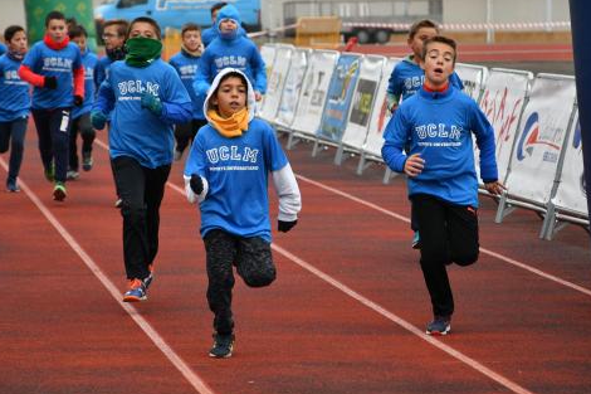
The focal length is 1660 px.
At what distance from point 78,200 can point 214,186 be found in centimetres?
818

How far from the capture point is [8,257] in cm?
1343

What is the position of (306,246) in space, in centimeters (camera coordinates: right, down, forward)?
(9, 42, 1410)

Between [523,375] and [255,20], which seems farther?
[255,20]

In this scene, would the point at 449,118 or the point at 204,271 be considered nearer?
the point at 449,118

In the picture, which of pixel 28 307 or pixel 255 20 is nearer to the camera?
pixel 28 307

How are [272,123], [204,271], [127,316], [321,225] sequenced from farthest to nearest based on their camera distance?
[272,123] → [321,225] → [204,271] → [127,316]

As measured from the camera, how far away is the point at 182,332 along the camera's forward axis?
398 inches

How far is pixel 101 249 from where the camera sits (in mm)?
13714

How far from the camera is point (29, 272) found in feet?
41.5

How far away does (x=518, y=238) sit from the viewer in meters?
14.5

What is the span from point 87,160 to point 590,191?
33.2ft

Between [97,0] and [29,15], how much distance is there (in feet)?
101

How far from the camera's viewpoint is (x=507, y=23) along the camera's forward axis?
205ft

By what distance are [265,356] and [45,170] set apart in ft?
30.2

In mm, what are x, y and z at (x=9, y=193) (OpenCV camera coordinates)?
(-3132, -41, 18138)

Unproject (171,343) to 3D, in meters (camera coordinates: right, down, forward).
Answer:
(-0.73, 0.86, 9.80)

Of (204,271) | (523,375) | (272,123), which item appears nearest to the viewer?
(523,375)

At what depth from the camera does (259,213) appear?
9351mm

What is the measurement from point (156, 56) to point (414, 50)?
2847 mm

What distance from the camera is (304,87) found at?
23.3m

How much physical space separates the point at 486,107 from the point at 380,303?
557 centimetres

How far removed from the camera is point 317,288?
11.9m
